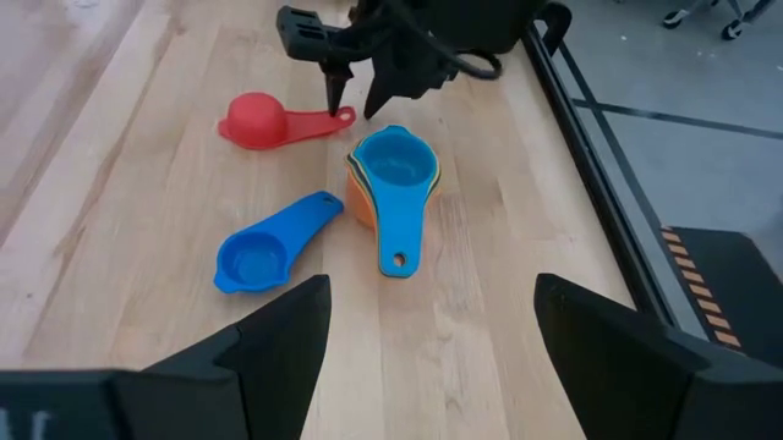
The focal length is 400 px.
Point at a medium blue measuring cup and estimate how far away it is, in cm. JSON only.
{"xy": [263, 251], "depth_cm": 32.0}
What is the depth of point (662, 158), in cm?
202.5
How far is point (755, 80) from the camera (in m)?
2.777
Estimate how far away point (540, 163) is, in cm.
46.7
